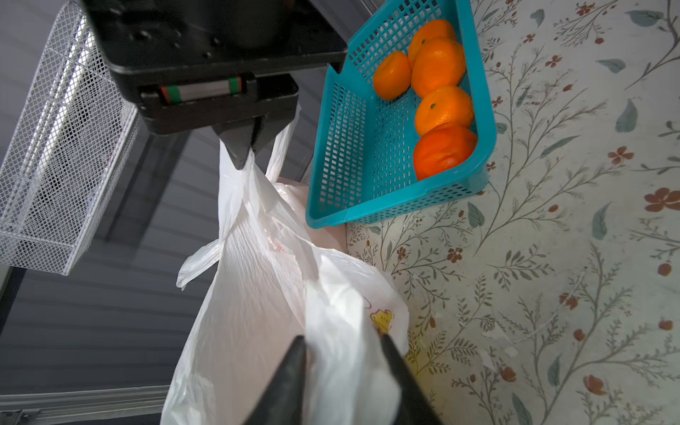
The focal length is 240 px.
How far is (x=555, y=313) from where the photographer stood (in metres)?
0.209

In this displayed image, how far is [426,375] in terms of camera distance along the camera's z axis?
0.886 feet

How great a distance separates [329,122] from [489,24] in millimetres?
277

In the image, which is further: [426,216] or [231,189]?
[426,216]

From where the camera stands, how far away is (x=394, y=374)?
65 mm

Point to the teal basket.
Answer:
(368,215)

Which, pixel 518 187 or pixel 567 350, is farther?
pixel 518 187

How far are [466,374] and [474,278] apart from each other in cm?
9.1

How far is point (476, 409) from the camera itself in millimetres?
228

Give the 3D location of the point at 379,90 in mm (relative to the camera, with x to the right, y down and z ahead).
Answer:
(74, -209, 436)

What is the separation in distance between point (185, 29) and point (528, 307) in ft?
1.013

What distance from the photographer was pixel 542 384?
0.202m

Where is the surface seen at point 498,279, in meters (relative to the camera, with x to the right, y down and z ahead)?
(0.165, 0.066, 0.248)

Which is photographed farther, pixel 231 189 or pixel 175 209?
pixel 175 209

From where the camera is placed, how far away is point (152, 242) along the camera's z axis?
0.574 m

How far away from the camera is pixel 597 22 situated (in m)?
0.252

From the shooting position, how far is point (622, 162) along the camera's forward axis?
0.679ft

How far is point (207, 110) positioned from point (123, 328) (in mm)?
790
